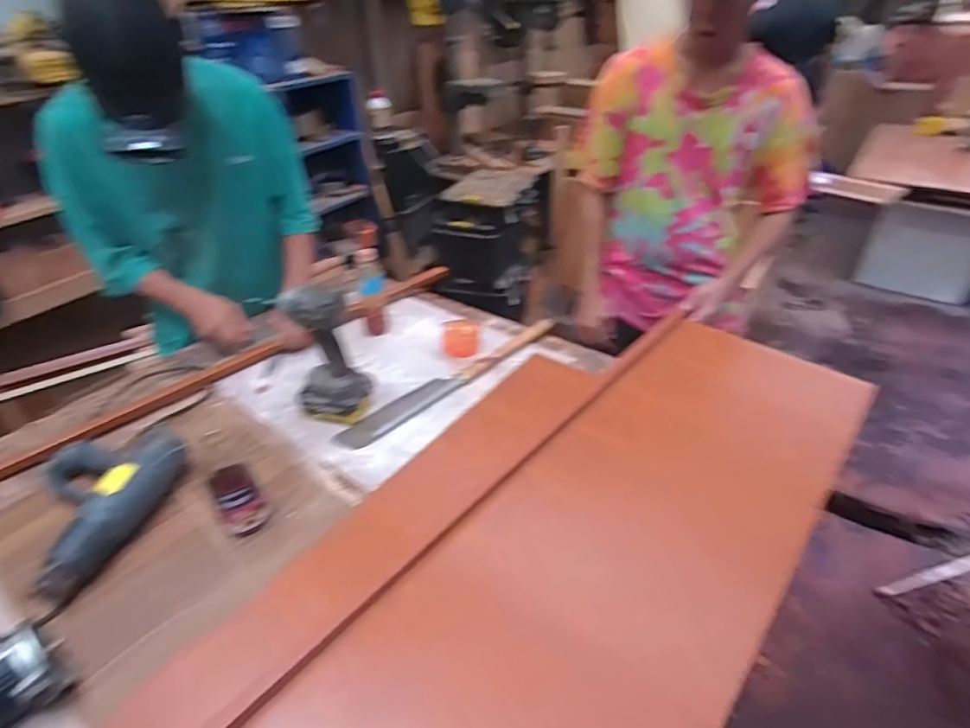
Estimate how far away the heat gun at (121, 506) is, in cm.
73.5
